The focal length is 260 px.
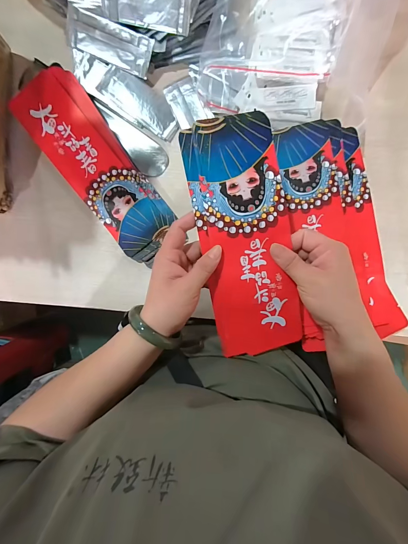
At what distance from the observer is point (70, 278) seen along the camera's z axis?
406mm

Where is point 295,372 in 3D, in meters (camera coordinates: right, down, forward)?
(0.129, 0.142, 0.367)

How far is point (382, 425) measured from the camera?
27.9 centimetres

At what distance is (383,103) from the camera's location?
1.297 ft

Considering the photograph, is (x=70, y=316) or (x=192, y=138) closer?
(x=192, y=138)

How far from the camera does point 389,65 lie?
390 mm

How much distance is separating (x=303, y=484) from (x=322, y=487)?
0.015 m

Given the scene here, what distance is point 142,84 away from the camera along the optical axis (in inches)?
15.20

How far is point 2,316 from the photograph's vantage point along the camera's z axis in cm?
73.0

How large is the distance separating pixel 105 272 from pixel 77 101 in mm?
245

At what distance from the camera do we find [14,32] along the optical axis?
1.311ft

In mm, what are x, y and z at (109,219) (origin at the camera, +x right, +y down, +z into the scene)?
(-140, -77, 384)

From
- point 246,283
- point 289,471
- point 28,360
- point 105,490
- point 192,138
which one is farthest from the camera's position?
point 28,360

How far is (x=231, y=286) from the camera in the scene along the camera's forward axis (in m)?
0.313

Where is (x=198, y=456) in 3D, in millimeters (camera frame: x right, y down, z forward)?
(-4, 145, 204)

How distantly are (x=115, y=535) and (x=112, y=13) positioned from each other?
21.92 inches

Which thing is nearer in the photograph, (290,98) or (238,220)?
(238,220)

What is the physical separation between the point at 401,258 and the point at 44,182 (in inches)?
21.96

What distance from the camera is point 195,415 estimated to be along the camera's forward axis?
0.229 meters

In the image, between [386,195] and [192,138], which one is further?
[386,195]

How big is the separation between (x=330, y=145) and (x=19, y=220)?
0.467 m

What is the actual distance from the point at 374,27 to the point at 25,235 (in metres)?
0.570

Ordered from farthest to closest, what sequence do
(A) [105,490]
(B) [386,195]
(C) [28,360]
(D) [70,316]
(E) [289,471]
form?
(D) [70,316]
(C) [28,360]
(B) [386,195]
(E) [289,471]
(A) [105,490]
